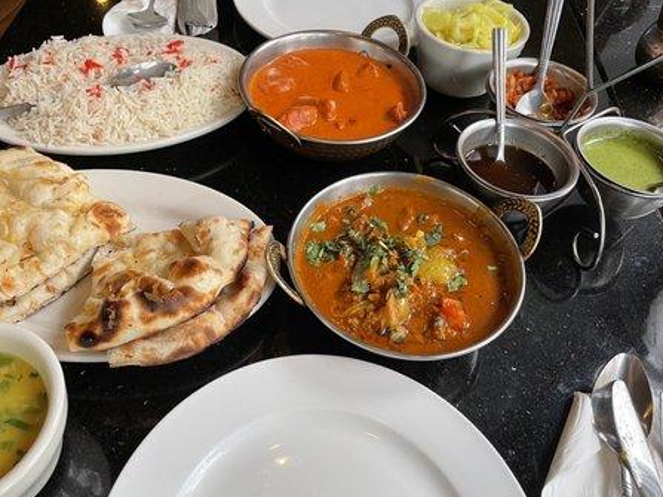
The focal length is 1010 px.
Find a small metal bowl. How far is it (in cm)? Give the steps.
Location: (438, 193)
Edges: (269, 247), (533, 247)
Size in the image = 533 − 269 = 264 px
True size ≈ 19.6 cm
Distance from the camera = focal length × true size / size in the image = 1010 × 19.6 / 264 = 75.0 cm
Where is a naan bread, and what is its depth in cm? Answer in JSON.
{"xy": [21, 224], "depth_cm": 70.6}
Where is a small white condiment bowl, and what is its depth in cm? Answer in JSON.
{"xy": [459, 58], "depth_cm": 86.2}
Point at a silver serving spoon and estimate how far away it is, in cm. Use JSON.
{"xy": [21, 109], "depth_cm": 81.6}
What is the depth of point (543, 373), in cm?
70.3
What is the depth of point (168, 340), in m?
0.660
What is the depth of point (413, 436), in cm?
64.2
